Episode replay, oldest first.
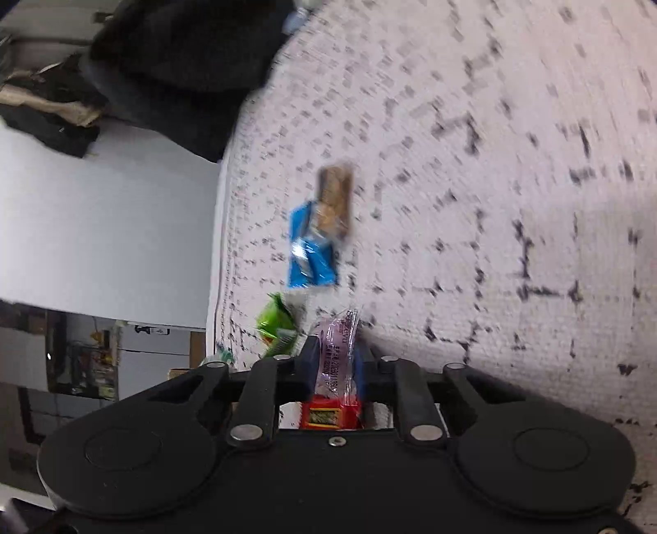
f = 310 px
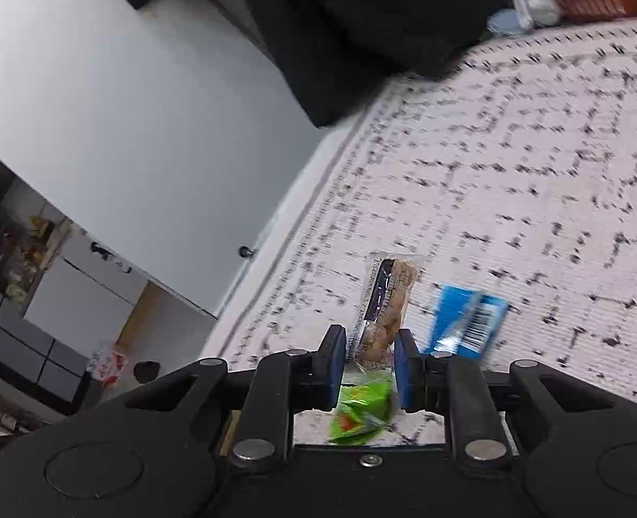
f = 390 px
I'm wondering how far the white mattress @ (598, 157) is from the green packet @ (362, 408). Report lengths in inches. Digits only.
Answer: 8.5
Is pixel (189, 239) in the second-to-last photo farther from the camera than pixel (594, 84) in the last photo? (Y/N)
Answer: Y.
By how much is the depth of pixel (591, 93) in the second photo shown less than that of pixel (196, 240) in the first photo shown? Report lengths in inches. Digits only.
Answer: 42.7
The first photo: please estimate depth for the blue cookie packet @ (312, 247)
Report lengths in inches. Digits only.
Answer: 7.8
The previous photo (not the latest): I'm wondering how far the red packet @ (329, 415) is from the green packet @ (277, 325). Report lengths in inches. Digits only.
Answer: 3.4
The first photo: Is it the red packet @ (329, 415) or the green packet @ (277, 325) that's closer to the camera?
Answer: red packet
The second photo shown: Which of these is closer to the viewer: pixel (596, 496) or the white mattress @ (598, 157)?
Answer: pixel (596, 496)
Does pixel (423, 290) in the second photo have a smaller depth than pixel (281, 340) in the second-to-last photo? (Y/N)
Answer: N.
